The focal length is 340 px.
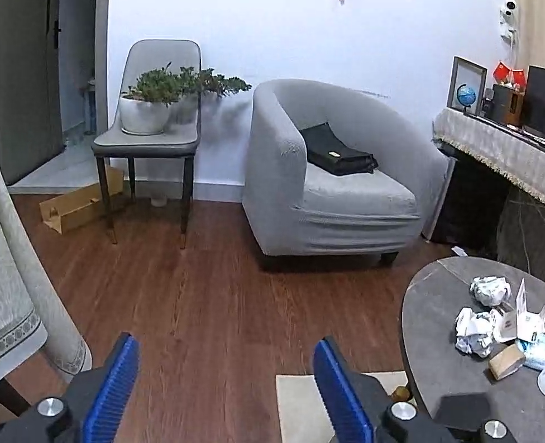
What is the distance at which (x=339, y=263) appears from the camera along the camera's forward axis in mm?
1425

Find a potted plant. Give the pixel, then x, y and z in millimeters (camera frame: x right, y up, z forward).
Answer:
[148,128], at (-474, 372, 1248)

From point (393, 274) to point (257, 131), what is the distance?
820mm

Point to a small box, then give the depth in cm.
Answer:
(506,361), 28.4 cm

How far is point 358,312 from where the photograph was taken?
1.16 meters

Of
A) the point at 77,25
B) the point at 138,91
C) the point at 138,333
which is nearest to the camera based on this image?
the point at 138,333

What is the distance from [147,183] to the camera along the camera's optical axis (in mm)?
1703

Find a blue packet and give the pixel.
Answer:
[537, 352]

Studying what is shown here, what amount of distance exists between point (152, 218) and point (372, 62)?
1.33 meters

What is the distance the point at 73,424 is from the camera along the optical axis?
63 millimetres

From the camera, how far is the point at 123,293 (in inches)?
42.07

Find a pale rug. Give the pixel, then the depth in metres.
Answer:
[299, 402], 0.800 metres

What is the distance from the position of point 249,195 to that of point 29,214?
3.764 ft

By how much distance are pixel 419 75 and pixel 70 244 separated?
1888 mm

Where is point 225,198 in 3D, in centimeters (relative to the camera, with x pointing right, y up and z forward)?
(-24.8, 12.2, 180.4)

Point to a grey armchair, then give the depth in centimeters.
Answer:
(326, 184), 117.3 centimeters

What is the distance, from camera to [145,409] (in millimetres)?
706

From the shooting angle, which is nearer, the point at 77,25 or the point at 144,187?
the point at 144,187

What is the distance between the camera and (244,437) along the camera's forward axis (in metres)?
0.69

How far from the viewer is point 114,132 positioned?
126.8 centimetres

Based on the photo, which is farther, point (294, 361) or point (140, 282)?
point (140, 282)

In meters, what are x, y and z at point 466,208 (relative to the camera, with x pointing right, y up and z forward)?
(1.056, 0.090, 1.647)
